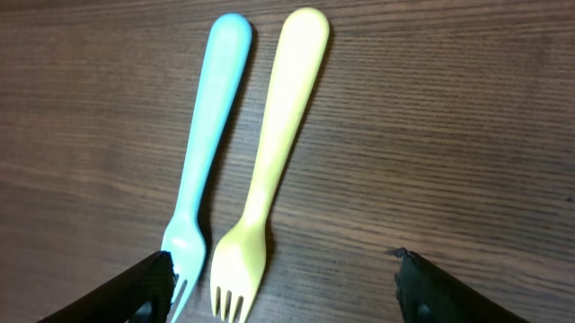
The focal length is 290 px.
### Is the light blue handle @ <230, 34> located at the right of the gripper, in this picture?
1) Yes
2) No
2

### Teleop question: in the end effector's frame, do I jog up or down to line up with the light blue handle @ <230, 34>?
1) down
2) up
2

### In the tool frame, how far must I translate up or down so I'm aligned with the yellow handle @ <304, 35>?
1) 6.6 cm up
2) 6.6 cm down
1

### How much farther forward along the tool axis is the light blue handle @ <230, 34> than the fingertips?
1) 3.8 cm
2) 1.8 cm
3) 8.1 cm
3

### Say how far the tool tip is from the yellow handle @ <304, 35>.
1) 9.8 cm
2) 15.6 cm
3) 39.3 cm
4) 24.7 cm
1

